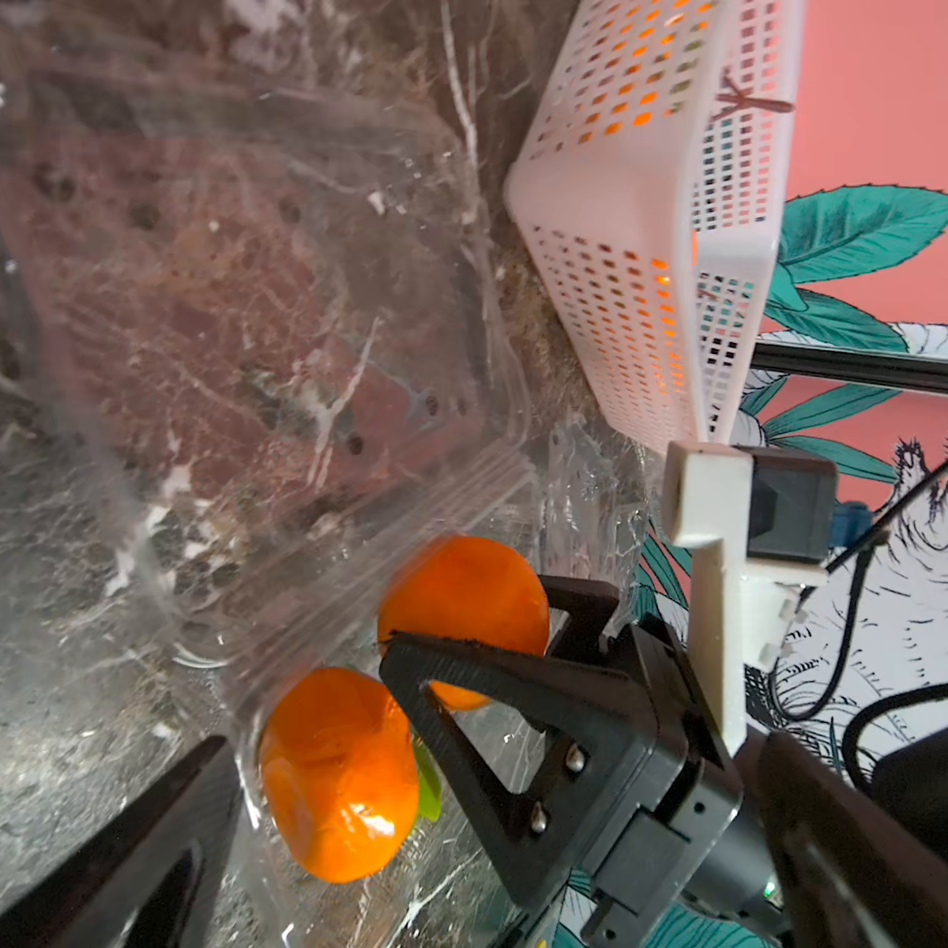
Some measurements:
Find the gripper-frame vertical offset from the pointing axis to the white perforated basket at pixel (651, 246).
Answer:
6.1 centimeters up
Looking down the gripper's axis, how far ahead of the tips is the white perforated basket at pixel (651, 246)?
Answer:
18.2 centimeters
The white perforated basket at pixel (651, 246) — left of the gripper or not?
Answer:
Nope
